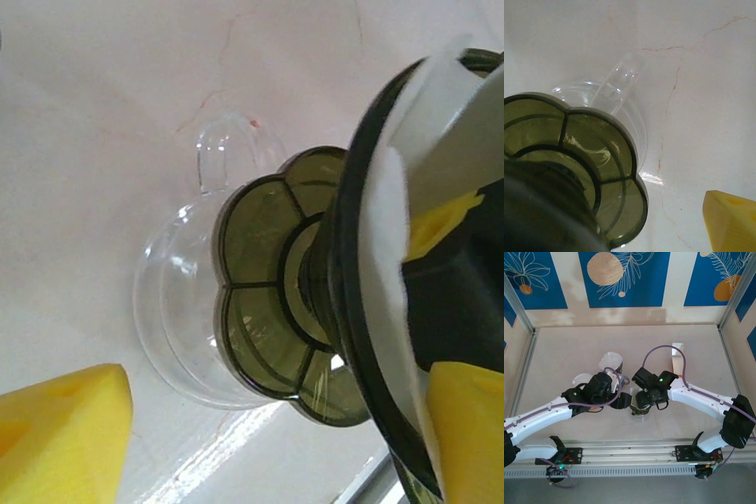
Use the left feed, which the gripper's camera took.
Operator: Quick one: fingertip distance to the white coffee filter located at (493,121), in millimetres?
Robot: 82 millimetres.
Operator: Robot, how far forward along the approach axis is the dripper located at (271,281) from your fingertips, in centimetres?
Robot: 6.3 centimetres.
